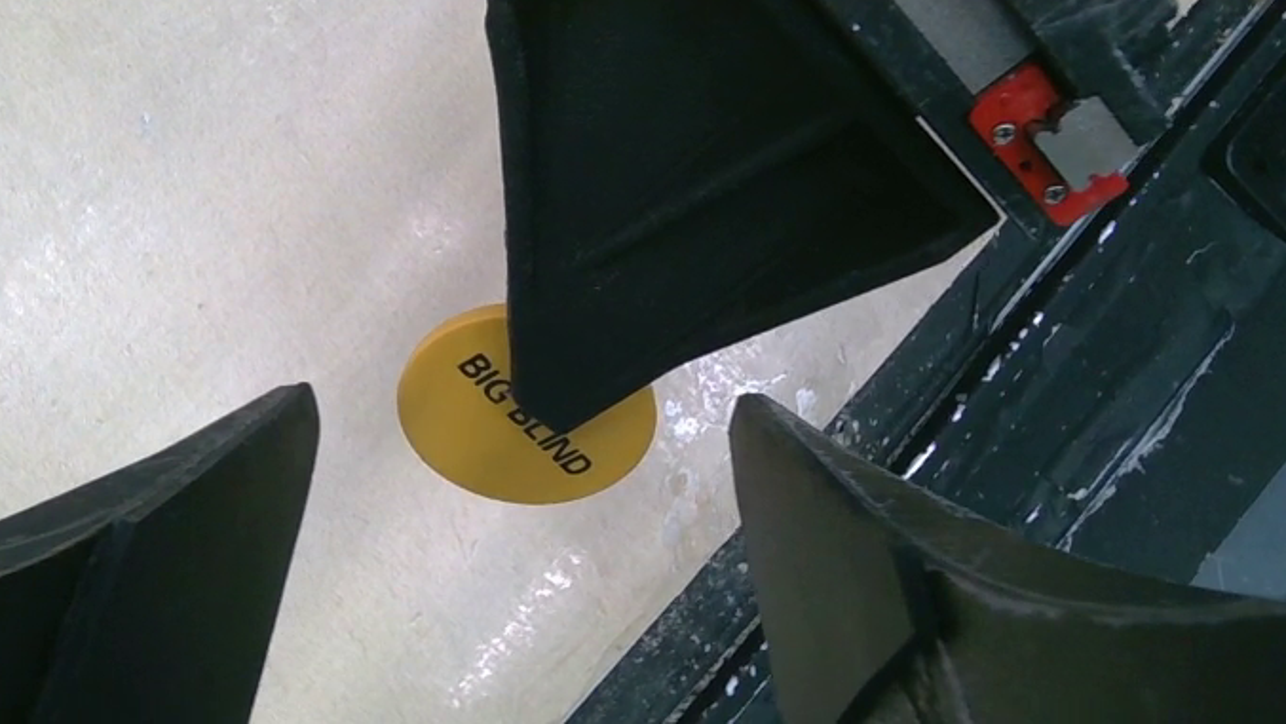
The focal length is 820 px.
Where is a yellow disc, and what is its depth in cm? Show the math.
Pixel: (483, 443)
Opposite edges: (413, 357), (622, 477)
Size in pixels = √((622 - 413)² + (477 - 357)²) = 241 px
Actual size ≈ 4.8 cm
Distance from the camera = focal length · actual size / size in pixels = 820 · 4.8 / 241 = 16.3 cm
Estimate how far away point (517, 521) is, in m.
0.280
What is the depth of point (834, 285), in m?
0.109
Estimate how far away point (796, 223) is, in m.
0.110
